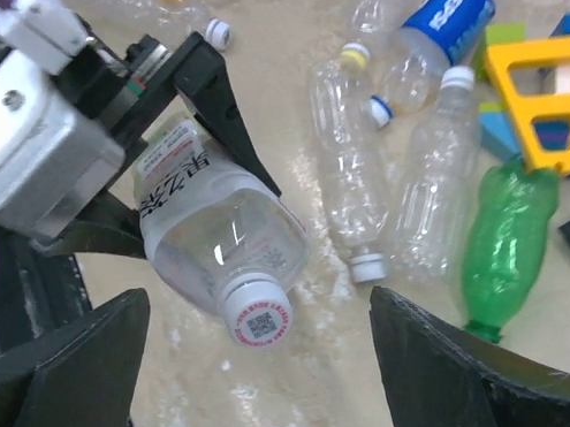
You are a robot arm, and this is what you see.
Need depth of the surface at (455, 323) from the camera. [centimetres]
about 40.4 cm
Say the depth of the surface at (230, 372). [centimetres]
about 41.9 cm
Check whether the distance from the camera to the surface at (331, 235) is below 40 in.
yes
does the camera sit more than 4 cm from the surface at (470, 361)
yes
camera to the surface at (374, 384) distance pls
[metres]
about 0.396 m
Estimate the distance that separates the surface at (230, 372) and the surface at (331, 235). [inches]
about 6.4 in
